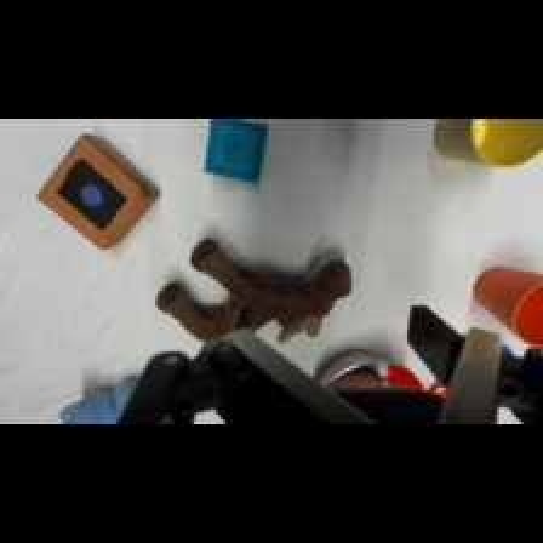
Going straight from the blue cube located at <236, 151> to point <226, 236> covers 10.7 cm.
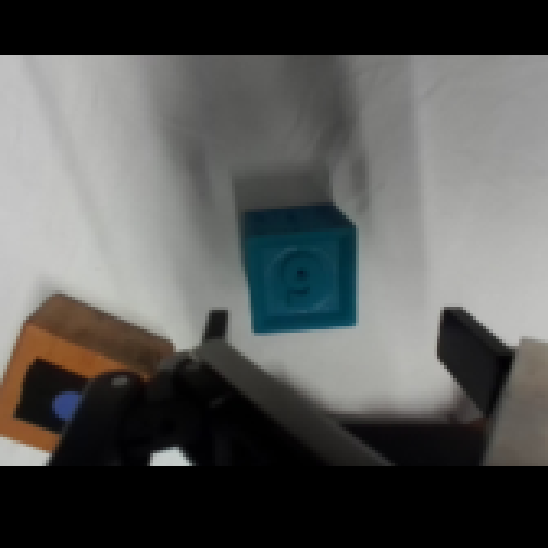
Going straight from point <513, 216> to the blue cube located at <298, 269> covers 14.7 cm.
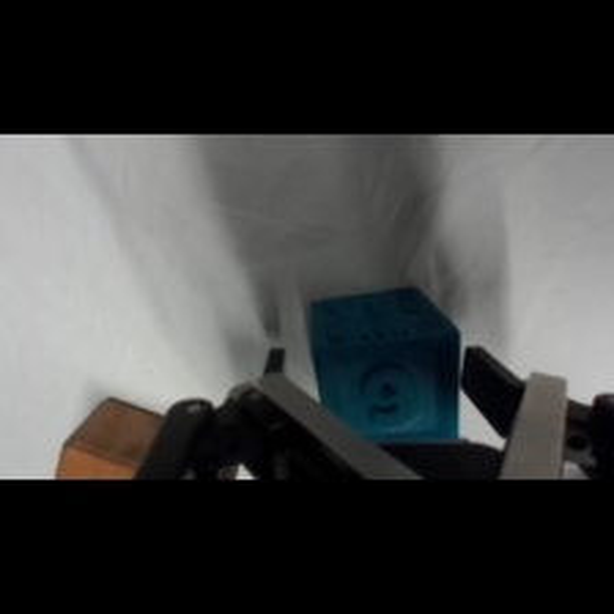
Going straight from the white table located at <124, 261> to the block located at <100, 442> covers 9.3 cm.
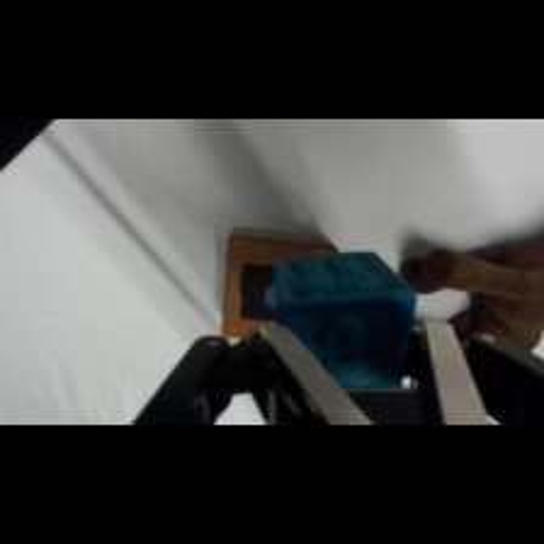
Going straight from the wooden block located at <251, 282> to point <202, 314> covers 7.6 cm.
